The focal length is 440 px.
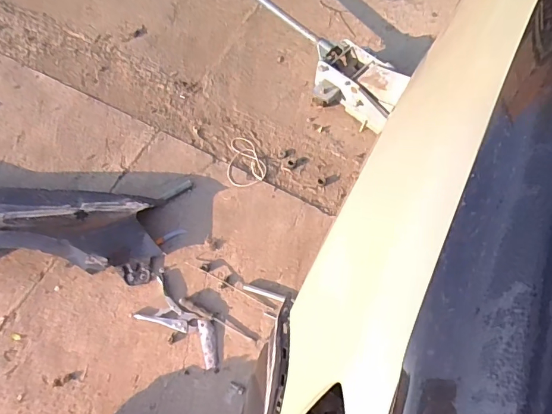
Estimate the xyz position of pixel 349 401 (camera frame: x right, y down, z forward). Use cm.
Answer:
(8.2, 21.8, 49.6)

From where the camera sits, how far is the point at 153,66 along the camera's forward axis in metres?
1.83

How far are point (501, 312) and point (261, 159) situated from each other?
1273 millimetres

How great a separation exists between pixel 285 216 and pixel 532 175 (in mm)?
1077

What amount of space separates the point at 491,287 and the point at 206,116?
1437 mm

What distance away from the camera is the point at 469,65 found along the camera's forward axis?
2.156 ft

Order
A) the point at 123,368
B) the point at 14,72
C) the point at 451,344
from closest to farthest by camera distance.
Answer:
the point at 451,344 → the point at 123,368 → the point at 14,72

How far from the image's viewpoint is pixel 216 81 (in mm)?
1827

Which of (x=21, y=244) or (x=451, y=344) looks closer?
(x=451, y=344)

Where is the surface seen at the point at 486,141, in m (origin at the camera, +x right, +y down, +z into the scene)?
(0.259, -0.081, 0.545)

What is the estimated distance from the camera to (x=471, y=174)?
0.53m

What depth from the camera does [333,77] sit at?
1673 mm

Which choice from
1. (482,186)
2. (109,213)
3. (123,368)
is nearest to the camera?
(482,186)

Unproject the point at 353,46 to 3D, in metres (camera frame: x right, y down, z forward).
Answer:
(0.301, -0.631, 1.731)

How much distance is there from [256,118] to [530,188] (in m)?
1.34

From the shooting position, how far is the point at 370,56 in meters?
1.71

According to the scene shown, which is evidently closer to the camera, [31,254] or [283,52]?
[31,254]

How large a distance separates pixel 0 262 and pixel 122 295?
1.409 ft

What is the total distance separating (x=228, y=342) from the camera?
1347 mm

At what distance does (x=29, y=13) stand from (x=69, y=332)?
4.780 feet

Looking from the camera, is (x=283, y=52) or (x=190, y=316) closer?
(x=190, y=316)

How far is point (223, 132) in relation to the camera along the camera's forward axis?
1704 mm

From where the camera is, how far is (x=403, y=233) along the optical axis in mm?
540
